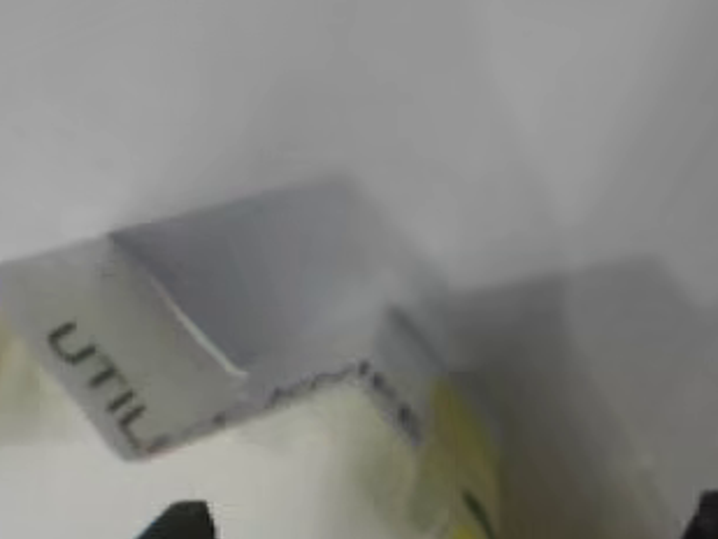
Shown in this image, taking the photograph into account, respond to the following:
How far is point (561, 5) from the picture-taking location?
13.4cm

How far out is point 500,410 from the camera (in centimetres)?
14.3

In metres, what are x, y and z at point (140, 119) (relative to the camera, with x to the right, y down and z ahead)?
(-0.027, -0.018, 0.144)

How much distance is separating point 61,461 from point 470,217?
62mm

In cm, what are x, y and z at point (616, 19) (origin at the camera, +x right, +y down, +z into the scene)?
(3.0, -2.9, 13.3)

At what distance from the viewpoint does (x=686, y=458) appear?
0.459 ft

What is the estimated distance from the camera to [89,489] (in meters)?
0.152

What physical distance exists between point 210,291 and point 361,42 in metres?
0.036

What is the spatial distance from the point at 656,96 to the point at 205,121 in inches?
2.16

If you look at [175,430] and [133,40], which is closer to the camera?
[175,430]

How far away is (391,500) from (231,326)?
3.0 centimetres

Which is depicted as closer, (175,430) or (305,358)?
(175,430)

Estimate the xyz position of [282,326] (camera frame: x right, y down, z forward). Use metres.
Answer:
(-0.010, 0.007, 0.145)

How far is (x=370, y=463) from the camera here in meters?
0.146

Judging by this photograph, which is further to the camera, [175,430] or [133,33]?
[133,33]

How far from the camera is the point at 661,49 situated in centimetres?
13.3

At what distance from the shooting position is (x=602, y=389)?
0.460 ft

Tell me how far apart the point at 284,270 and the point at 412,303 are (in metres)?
0.017

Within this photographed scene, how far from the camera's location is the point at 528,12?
0.442 ft

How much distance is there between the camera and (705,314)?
13.7cm

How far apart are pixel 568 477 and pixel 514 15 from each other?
0.189ft
